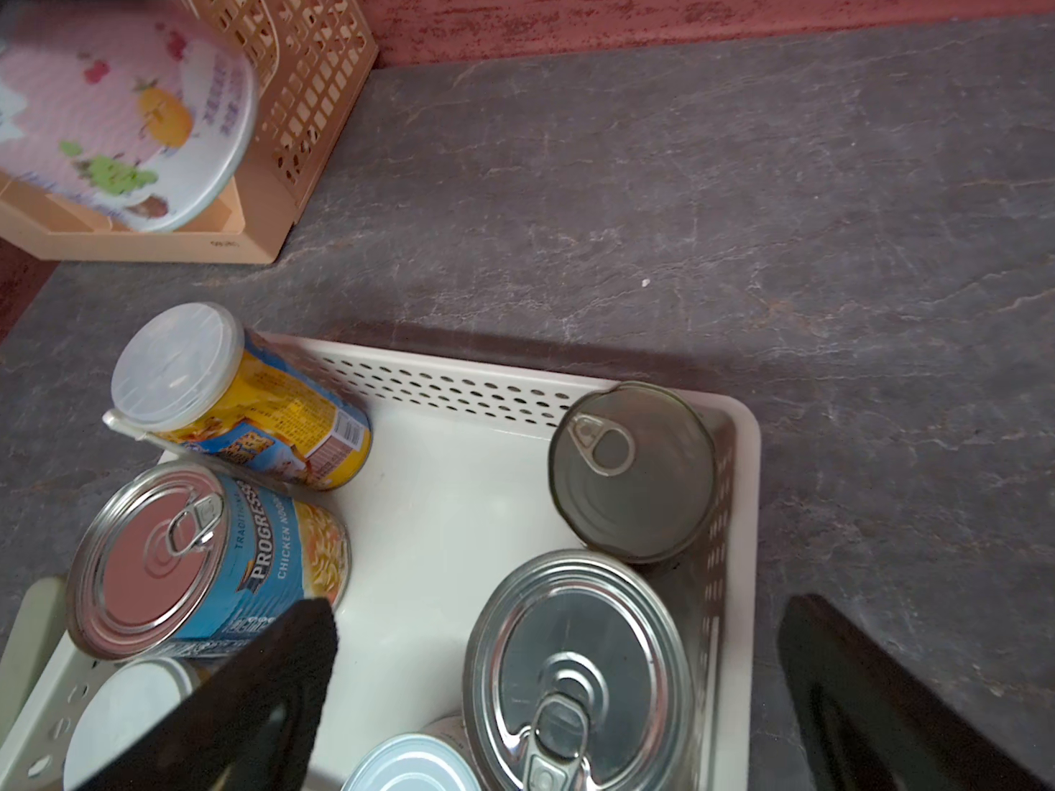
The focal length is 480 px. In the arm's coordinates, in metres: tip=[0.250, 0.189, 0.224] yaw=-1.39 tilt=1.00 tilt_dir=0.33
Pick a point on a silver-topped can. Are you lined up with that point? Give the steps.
Silver-topped can: at (580, 696)
Going straight down, the gripper lands at: (612, 638)
Gap right in the image ≈ -0.013 m
Gap up in the image ≈ -0.018 m
Image right, in the arm's axes = (cos(yaw), sin(yaw)) = (cos(-1.39), sin(-1.39)) = (0.180, -0.984)
Image up, in the arm's axes = (-sin(yaw), cos(yaw)) = (0.984, 0.180)
Move = gap right × image right + gap up × image up = -0.013 × (0.180, -0.984) + (-0.018) × (0.984, 0.180) = (-0.020, 0.010) m
Goal = tip + move = (0.250, 0.189) + (-0.020, 0.010) = (0.230, 0.199) m
Length of the move = √((-0.020)² + 0.010²) = 0.022 m
Lined up (within 0.02 m)? 0.022 ≥ 0.02, so no
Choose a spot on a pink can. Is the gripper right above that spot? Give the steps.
Pink can: at (100, 98)
Going straight down, the gripper lands at: (612, 638)
Gap right in the image ≈ -0.123 m
Gap up in the image ≈ 0.123 m
Image right, in the arm's axes = (cos(yaw), sin(yaw)) = (cos(-1.39), sin(-1.39)) = (0.180, -0.984)
Image up, in the arm's axes = (-sin(yaw), cos(yaw)) = (0.984, 0.180)
Move = gap right × image right + gap up × image up = -0.123 × (0.180, -0.984) + 0.123 × (0.984, 0.180) = (0.099, 0.143) m
Goal = tip + move = (0.250, 0.189) + (0.099, 0.143) = (0.349, 0.332) m
Length of the move = √(0.099² + 0.143²) = 0.174 m
Lined up (within 0.02 m)? 0.174 ≥ 0.02, so no
